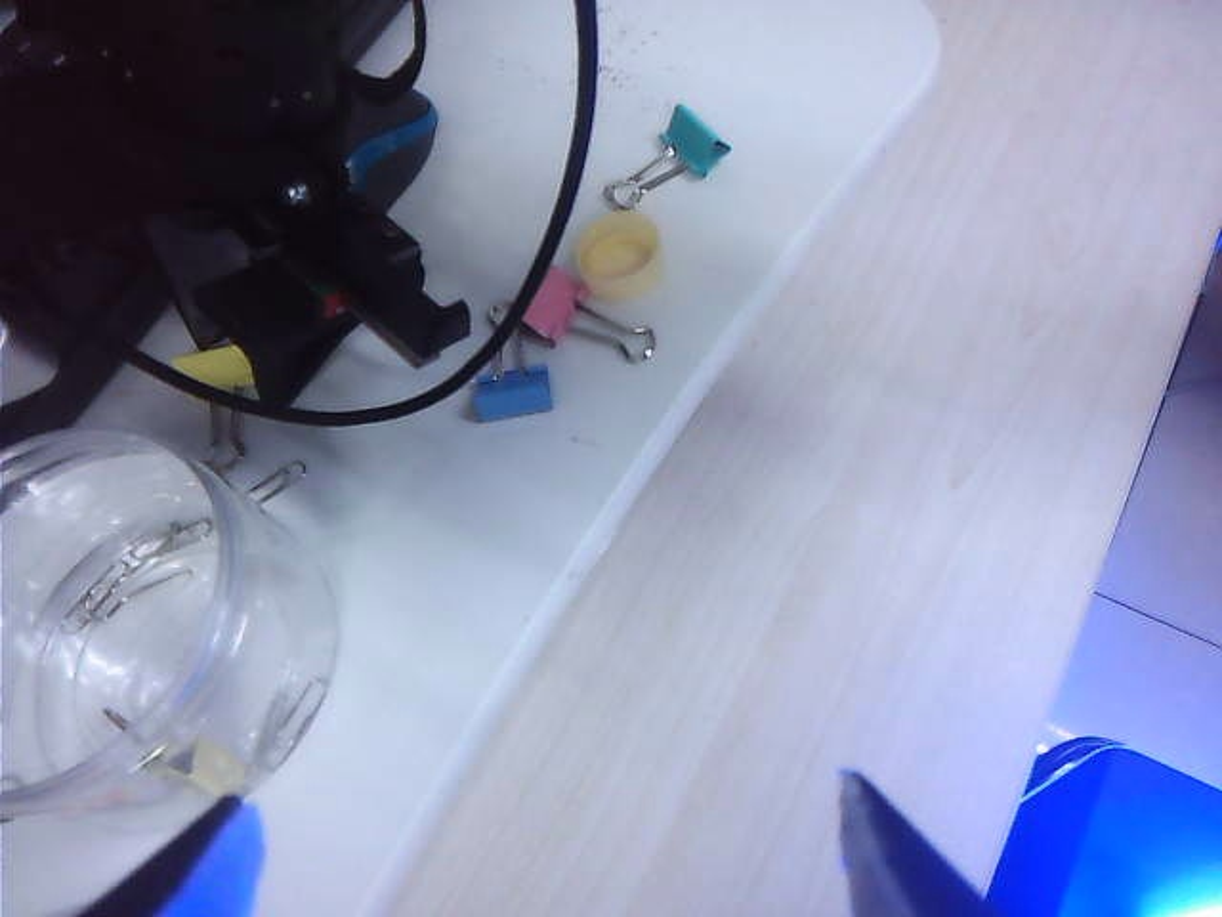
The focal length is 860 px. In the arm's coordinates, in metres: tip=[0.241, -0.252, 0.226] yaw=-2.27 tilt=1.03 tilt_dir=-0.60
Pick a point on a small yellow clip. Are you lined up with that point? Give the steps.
Small yellow clip: at (222, 367)
Spot straight below the gripper: (702, 907)
Error right in the picture ~ -0.152 m
Error up in the picture ~ 0.156 m
Picture right, in the arm's axes = (cos(yaw), sin(yaw)) = (cos(-2.27), sin(-2.27)) = (-0.644, -0.765)
Picture up, in the arm's axes = (-sin(yaw), cos(yaw)) = (0.765, -0.644)
Move = error right * picture right + error up * picture up = -0.152 * (-0.644, -0.765) + 0.156 * (0.765, -0.644) = (0.217, 0.016) m
Goal = tip + move = (0.241, -0.252) + (0.217, 0.016) = (0.458, -0.236) m
Length of the move = sqrt(0.217**2 + 0.016**2) = 0.218 m
Lined up (within 0.02 m)? 0.218 >= 0.02, so no
